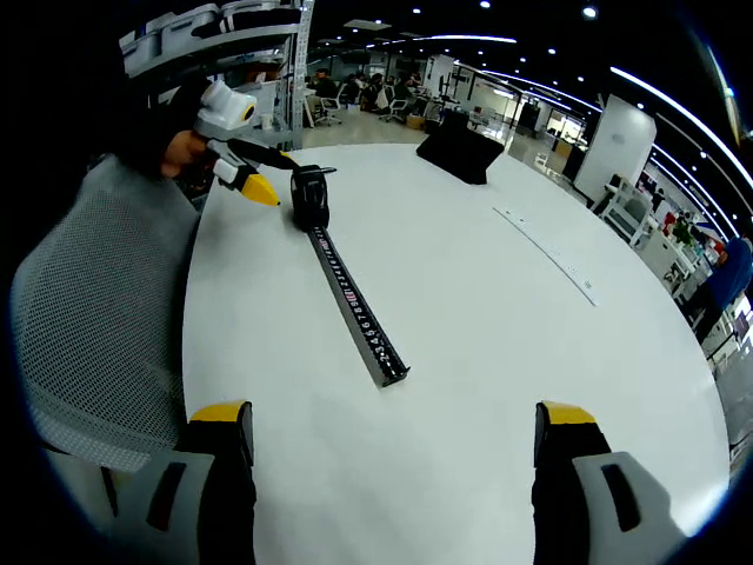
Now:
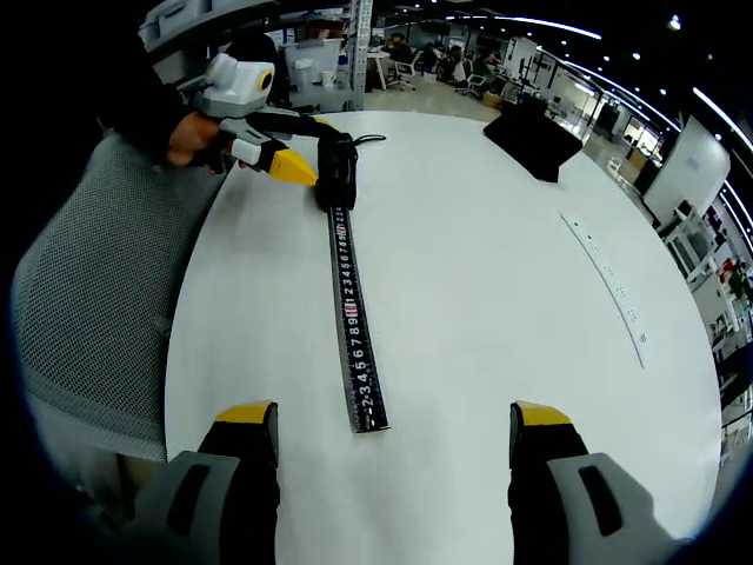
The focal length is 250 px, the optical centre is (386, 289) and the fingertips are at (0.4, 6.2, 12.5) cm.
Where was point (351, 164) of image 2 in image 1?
[324, 189]
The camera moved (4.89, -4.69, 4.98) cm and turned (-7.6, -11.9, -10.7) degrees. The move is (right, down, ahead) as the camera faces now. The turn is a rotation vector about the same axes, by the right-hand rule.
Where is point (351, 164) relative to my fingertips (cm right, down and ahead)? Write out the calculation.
In image 1: (324, 189)
Lens distortion: small
With the camera's turn undone = (324, 189) rotated by (7.6, 11.9, 10.7) degrees = (398, 145)
Parallax in x = 398 − 351 = 47 px
Pixels from centre = 398 − 386 = 12 px
Depth = (focal length × move right − pixels from centre × move ahead) ÷ parallax = (250 × 4.89 − 12 × 4.98) ÷ 47 = (1222.5 − 59.76) ÷ 47 = 1162.74 ÷ 47 = 24.7 cm
Right of the camera ≈ -3.8 cm
Down from the camera ≈ -13.6 cm
From the fingertips = (right, down, depth) − fingertips = (-3.8, -13.6, 24.7) − (0.4, 6.2, 12.5) = (-4.2, -19.8, 12.2) cm
Would closing now pinch that exact spot? no
